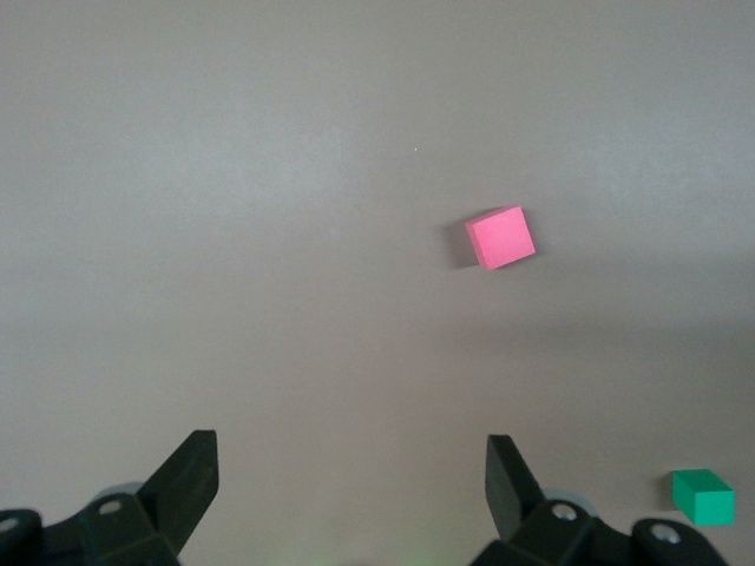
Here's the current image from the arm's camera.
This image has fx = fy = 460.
(1) Lateral shift needed to align the end effector with the red cube at (500,236) in inches? Leave out the unit. Count right as positive.
Solution: +5.9
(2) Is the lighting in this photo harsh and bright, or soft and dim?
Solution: Soft and fairly dim
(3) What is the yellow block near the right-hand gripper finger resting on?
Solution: That block is green, not yellow; it's on a plain grey surface.
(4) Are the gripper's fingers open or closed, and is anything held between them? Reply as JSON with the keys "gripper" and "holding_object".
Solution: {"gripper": "open", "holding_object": false}
(5) Need the vertical delta between the gripper's pointing axis and the red cube at (500,236) in tool coordinates. In inches, please. Leave out the unit. Positive means down.
Solution: -3.5
